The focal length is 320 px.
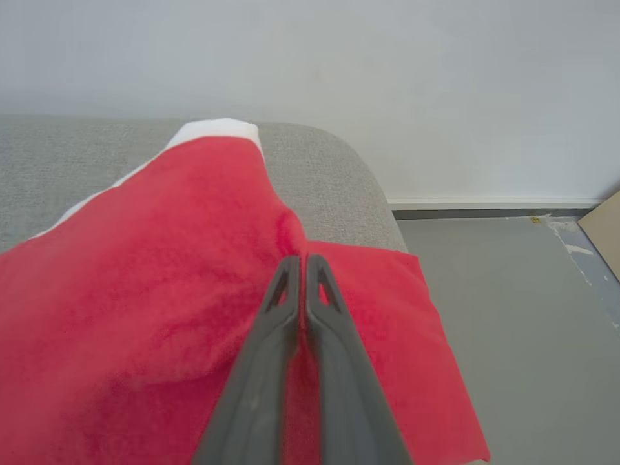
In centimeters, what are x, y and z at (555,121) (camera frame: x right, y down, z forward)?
(39.9, -18.1, 51.1)

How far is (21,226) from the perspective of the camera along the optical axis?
0.21 metres

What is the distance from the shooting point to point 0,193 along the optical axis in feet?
0.75

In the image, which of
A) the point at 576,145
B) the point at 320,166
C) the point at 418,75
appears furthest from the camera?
the point at 576,145

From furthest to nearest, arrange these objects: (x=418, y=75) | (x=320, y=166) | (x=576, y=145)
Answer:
1. (x=576, y=145)
2. (x=418, y=75)
3. (x=320, y=166)

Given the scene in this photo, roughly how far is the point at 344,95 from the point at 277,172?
19.0cm

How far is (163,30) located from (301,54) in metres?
0.15

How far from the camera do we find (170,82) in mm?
393

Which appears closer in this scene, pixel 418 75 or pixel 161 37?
pixel 161 37

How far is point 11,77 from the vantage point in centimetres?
35.9

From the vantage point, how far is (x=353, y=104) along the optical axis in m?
0.45

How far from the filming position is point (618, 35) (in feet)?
1.35

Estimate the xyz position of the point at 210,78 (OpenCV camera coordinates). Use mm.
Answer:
(-120, -186, 396)

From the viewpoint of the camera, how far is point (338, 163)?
13.89 inches

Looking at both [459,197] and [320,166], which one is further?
[459,197]

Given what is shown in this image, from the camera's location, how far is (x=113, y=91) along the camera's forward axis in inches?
15.38

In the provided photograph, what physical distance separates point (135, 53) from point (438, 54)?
0.36 metres

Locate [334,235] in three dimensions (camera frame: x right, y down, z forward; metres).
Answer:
(0.021, 0.002, 0.279)

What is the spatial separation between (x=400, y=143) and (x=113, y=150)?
1.287ft

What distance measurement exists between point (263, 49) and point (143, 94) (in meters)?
0.16

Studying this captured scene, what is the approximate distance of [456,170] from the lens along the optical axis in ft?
1.88

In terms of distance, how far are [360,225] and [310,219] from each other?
0.05 metres

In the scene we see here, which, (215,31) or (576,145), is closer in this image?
(215,31)
